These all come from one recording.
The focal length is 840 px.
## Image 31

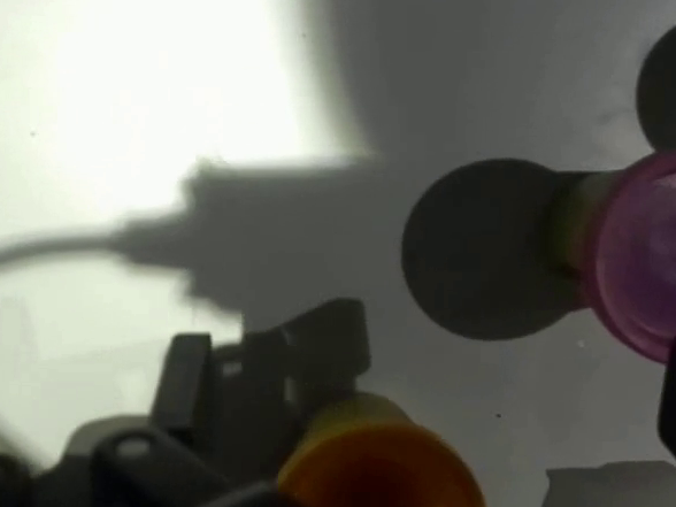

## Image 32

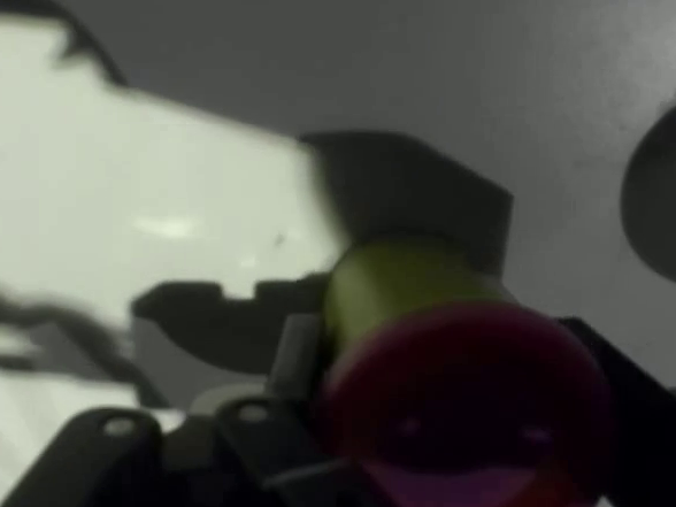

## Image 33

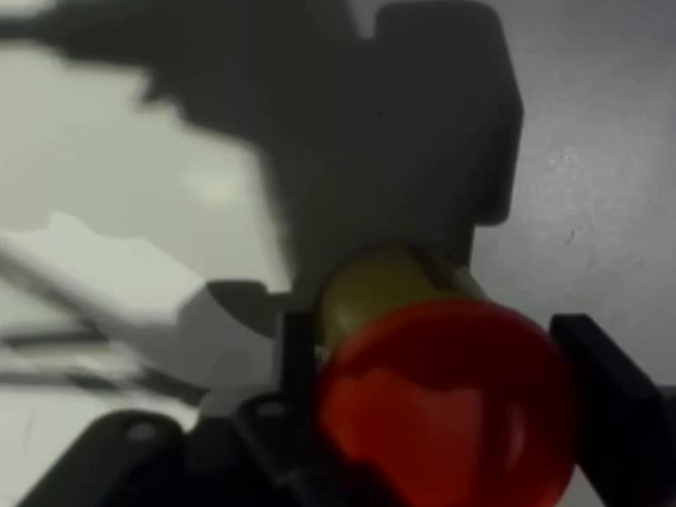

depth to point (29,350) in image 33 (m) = 0.202
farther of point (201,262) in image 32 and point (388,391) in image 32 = point (201,262) in image 32
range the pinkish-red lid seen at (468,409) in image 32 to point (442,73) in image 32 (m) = 0.071
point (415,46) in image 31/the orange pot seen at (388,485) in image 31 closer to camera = orange pot seen at (388,485) in image 31
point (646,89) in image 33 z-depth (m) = 0.191
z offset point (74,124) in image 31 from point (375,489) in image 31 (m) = 0.038
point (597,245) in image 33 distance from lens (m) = 0.205
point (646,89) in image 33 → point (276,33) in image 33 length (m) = 0.082
